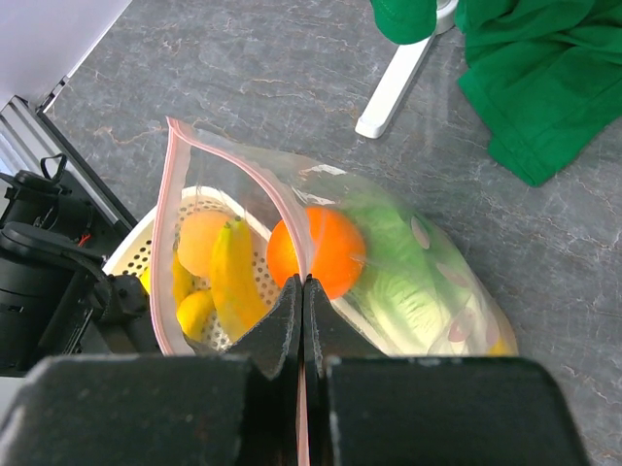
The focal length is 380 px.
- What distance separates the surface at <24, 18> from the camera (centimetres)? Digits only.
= 62.0
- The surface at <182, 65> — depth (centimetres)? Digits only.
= 58.4
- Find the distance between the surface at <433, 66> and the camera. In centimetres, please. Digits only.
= 46.5
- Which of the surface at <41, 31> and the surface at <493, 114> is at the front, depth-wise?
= surface at <493, 114>
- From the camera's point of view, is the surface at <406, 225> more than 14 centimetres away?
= yes
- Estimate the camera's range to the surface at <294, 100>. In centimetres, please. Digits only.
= 51.3
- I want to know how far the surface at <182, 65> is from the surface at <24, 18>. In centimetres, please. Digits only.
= 28.9
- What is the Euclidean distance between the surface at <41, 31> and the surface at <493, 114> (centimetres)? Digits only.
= 73.7
